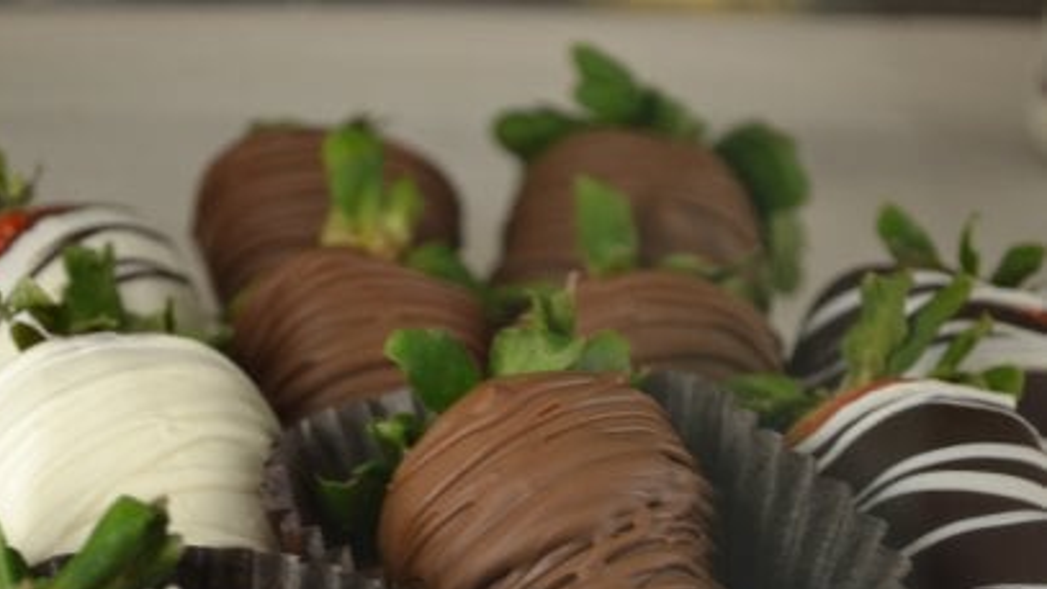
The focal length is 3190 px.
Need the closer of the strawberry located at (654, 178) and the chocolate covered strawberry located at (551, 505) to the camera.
the chocolate covered strawberry
